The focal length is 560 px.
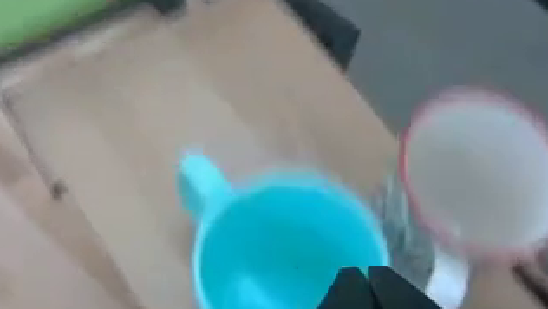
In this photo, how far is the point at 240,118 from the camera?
38.4 cm

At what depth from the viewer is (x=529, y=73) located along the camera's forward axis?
1.748 metres

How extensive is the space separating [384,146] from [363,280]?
0.984 ft

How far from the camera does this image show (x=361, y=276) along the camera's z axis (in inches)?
3.89

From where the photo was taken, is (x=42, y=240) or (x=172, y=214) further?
(x=42, y=240)

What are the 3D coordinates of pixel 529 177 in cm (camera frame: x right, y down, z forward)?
(12.5, 1.2, 26.9)

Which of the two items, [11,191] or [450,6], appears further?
[450,6]

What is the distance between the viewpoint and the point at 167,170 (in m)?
0.360

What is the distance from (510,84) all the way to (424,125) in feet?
5.259

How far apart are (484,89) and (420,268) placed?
5.131 feet

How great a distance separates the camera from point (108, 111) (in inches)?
14.64

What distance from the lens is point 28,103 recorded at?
1.201 feet

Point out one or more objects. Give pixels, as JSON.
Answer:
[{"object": "cyan mug", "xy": [264, 280]}]

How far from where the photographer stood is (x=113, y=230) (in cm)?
33.8

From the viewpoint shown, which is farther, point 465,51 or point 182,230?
point 465,51

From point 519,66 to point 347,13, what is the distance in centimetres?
56.7

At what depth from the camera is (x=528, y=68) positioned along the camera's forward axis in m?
1.758

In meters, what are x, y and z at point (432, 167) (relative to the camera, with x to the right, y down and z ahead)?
(0.076, 0.006, 0.268)
